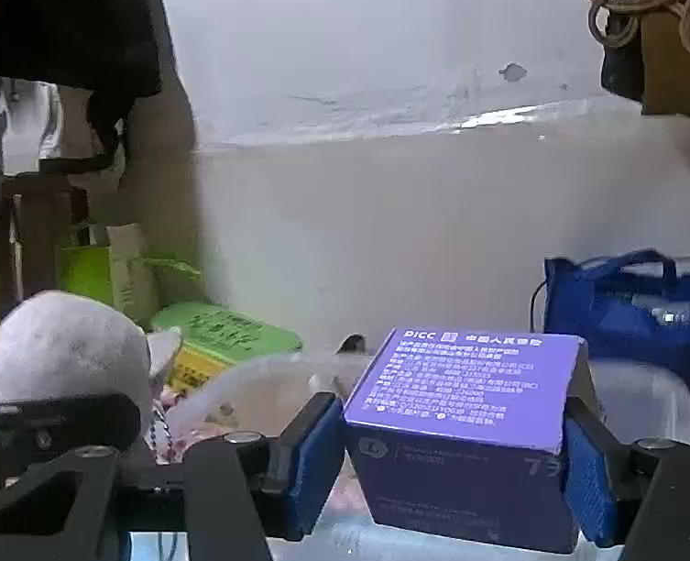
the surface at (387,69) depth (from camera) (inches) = 42
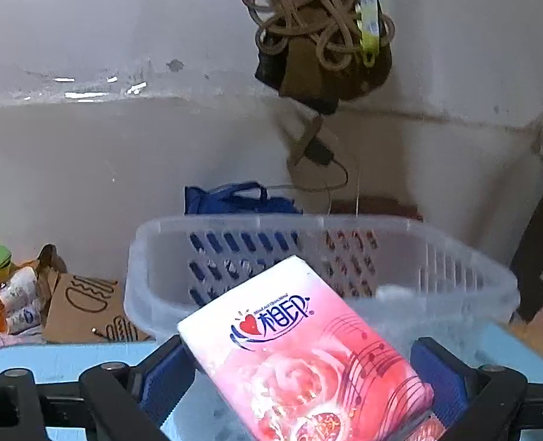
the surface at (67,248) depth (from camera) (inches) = 40
